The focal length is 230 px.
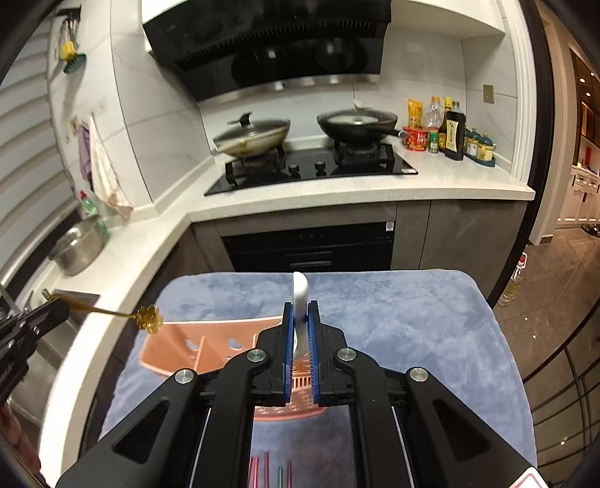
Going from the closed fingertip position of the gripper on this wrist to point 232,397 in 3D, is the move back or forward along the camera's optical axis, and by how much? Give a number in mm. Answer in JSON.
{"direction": "back", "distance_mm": 76}

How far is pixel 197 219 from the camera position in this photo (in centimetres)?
71.8

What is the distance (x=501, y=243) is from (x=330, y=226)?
75.4 cm

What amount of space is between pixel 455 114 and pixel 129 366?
1311mm

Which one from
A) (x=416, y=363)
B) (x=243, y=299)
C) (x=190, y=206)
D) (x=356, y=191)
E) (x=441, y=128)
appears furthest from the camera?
(x=441, y=128)

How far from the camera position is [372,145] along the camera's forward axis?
816 millimetres

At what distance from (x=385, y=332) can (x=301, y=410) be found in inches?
6.75

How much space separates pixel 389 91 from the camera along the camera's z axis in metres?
0.885

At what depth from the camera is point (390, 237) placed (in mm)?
743

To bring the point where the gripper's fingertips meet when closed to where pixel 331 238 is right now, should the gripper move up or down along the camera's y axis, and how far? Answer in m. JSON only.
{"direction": "up", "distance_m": 0.081}

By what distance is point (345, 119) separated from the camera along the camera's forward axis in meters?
0.763

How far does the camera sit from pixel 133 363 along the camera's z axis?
1.080 feet

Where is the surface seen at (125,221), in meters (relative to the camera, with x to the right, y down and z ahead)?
(-0.711, -0.124, 0.735)

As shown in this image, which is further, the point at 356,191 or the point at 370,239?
the point at 370,239

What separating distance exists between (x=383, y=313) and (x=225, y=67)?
3.545 feet

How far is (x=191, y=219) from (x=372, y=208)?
58.8 cm

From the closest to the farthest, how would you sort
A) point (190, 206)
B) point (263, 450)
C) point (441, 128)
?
point (263, 450) < point (190, 206) < point (441, 128)

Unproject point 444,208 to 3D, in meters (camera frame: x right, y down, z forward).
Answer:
(0.471, -0.143, 0.654)

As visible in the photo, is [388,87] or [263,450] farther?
[388,87]

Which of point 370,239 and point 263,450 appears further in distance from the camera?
point 370,239

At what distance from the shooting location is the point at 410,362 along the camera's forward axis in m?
0.275

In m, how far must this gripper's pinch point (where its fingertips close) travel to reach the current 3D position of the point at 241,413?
0.083

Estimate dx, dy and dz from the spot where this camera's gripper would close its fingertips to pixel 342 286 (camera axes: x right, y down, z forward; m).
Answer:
(0.077, 0.027, 0.298)

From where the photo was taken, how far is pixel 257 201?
67.5cm

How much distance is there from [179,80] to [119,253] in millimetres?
822

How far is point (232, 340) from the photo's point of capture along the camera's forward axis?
0.238 meters

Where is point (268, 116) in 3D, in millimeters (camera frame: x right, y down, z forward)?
(-166, -678, 1017)
